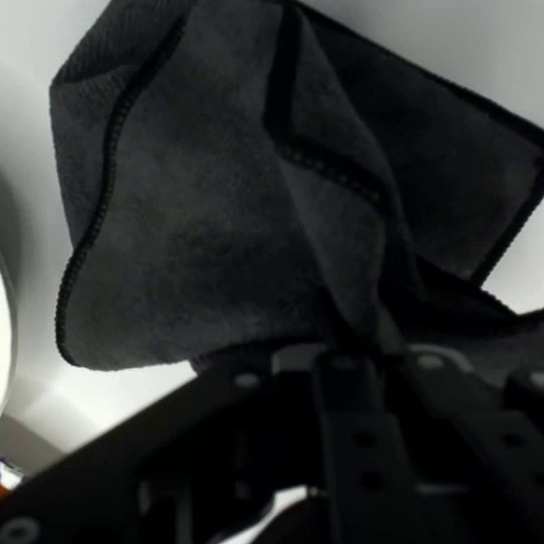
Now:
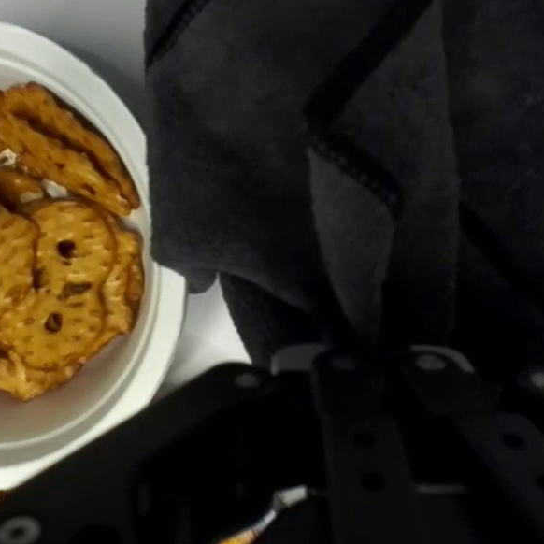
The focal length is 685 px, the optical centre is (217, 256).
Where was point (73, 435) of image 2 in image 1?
out of view
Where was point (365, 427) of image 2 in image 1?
on the gripper
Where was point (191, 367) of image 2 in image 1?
[37, 407]
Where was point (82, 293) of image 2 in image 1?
out of view
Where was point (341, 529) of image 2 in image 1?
on the gripper
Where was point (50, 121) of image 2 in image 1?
out of view
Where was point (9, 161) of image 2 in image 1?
out of view
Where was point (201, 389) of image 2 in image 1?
on the gripper
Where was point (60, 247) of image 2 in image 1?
out of view
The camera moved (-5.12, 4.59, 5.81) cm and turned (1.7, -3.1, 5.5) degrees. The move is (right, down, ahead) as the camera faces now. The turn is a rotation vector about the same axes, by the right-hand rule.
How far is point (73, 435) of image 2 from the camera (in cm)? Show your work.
In image 1: out of view, so can't triangulate
Depth by eye ≈ 22.8 cm
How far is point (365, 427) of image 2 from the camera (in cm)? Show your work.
In image 1: it moves with the camera, so can't triangulate
Depth by eye ≈ 10.0 cm
